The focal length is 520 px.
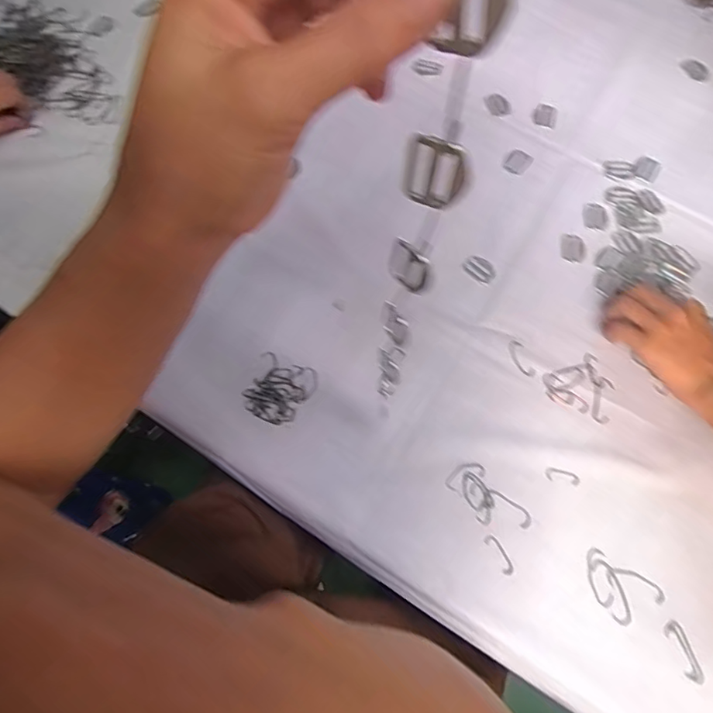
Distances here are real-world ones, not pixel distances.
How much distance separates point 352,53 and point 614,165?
0.558m

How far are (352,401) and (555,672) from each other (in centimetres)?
29.2

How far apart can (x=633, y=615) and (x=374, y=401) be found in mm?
293

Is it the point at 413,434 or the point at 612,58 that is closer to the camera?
the point at 413,434

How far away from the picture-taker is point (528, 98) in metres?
0.618

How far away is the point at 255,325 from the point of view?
20.81 inches

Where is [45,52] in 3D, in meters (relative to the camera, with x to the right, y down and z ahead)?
(-0.364, -0.356, 0.607)

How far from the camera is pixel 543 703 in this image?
3.624 feet

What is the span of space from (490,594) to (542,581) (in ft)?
0.158

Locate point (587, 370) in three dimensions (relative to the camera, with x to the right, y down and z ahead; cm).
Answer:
(23.1, 1.4, 51.8)

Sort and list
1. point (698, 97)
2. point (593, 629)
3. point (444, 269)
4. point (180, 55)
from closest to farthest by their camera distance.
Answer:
point (180, 55) < point (593, 629) < point (444, 269) < point (698, 97)

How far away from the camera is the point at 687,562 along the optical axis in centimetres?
46.2

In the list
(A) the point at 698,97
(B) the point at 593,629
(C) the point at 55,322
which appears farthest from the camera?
(A) the point at 698,97

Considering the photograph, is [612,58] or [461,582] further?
[612,58]

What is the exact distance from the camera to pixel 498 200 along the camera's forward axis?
575mm

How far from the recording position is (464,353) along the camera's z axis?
517mm

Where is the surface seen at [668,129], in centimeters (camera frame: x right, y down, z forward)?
(35.9, -26.1, 59.7)

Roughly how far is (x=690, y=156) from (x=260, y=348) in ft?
1.742

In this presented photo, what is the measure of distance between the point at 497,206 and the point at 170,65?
487mm

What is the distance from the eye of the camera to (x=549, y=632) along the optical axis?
452 mm

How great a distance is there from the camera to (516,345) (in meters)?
0.526

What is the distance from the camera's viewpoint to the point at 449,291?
537 millimetres

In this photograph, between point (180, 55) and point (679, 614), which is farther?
point (679, 614)
